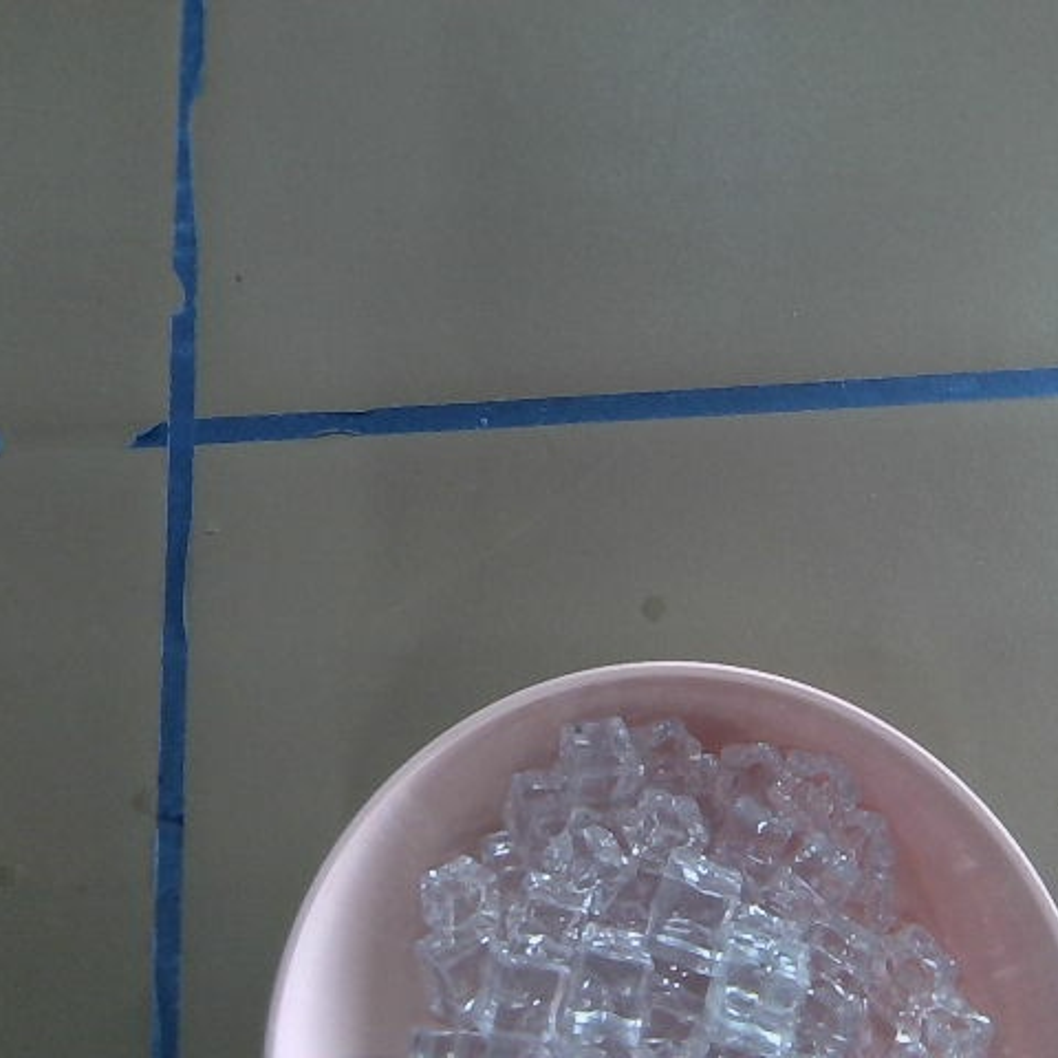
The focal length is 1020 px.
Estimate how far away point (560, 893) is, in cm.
30.6
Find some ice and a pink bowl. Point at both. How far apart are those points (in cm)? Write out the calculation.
Ice: at (609, 986), depth ≈ 30.0 cm
Pink bowl: at (349, 1001), depth ≈ 28.5 cm
Difference across the image ≈ 7.3 cm
Depth difference = 30.0 − 28.5 = 1.5 cm
Distance = √(difference across the image² + depth difference²) = √(7.3² + 1.5²) = 7.5 cm
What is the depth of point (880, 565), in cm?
35.3
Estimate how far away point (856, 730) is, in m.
0.258
